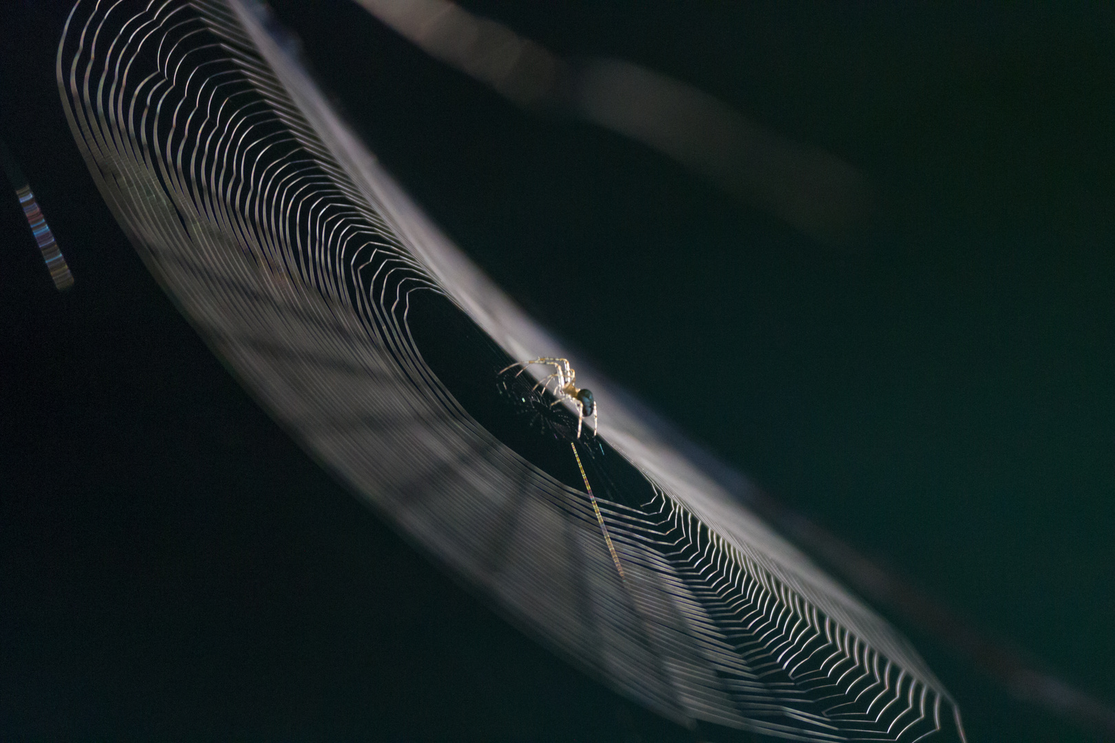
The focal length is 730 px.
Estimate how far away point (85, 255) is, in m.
0.085
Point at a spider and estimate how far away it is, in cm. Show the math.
Location: (563, 389)
Opposite edges: (531, 360), (598, 419)
Apparent span = √((598 − 531)² + (419 − 360)²) = 89 px
True span ≈ 1.2 cm
Depth = focal length × true span / apparent span = 730 × 1.2 / 89 = 9.8 cm
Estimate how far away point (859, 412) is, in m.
0.097
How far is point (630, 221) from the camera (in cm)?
10.1
